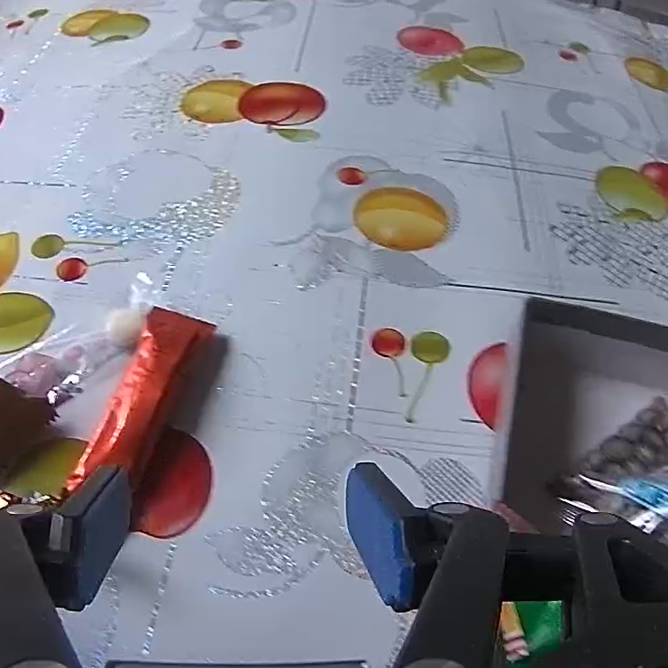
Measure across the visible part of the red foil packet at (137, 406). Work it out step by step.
Physical size ≈ 2.6 cm
Edge pixels: (112, 394), (165, 420)
Apparent size = sqrt((165 - 112)^2 + (420 - 394)^2) = 59 px
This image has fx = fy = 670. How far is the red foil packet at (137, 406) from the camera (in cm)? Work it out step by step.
Distance from the camera = focal length * physical size / apparent size = 670 * 2.6 / 59 = 29.5 cm
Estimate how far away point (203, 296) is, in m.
0.341
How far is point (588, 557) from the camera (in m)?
0.074
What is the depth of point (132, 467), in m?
0.271
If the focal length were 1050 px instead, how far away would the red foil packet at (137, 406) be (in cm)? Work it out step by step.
Distance from the camera = focal length * physical size / apparent size = 1050 * 2.6 / 59 = 46.3 cm
